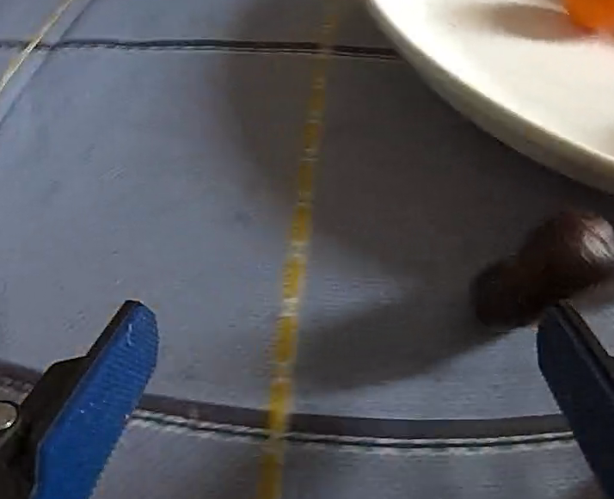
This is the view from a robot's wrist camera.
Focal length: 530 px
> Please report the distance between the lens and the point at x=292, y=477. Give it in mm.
127
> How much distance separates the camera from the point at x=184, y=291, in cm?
15.9
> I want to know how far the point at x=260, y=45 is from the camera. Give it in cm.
22.9
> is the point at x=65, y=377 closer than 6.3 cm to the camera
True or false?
False.
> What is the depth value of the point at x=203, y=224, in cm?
17.3
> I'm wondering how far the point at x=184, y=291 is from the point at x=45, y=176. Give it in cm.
7.9
